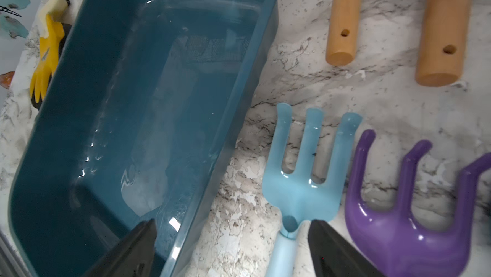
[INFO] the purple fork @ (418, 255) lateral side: right
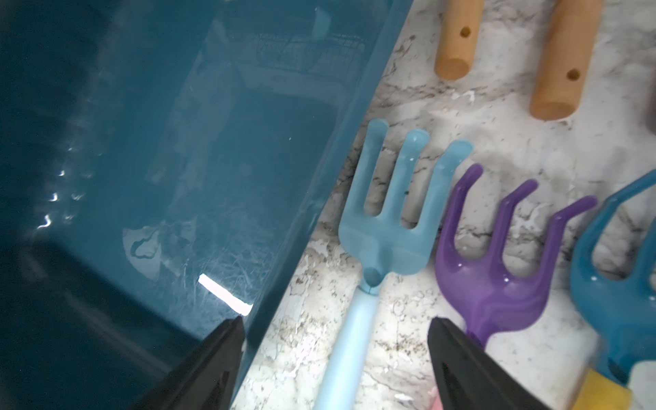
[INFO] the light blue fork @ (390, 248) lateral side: right
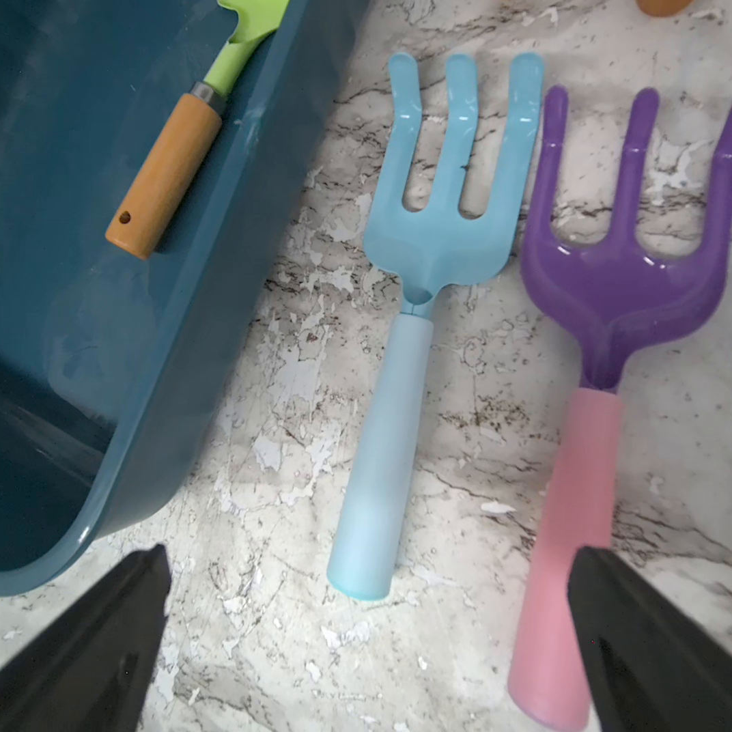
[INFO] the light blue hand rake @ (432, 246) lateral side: right
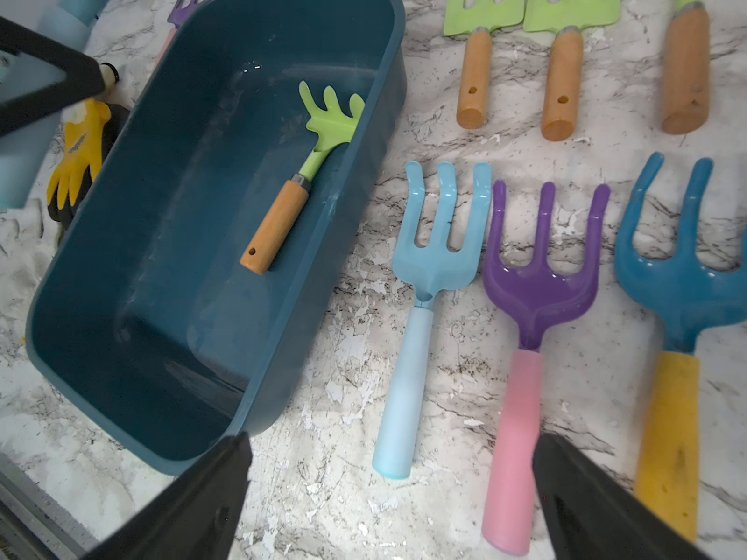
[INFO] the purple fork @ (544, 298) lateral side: right
